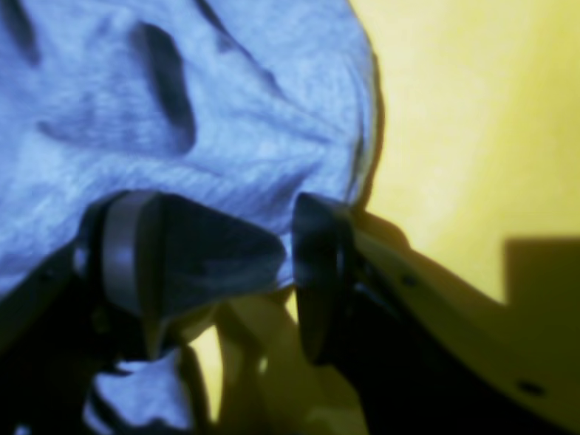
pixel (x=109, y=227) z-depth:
3.2 inches
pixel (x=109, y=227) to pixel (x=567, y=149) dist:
4.5 inches
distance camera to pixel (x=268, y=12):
5.3 inches
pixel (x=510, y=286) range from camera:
4.6 inches
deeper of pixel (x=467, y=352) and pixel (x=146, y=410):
pixel (x=146, y=410)
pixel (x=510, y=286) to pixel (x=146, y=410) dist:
4.3 inches
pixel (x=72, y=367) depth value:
2.9 inches
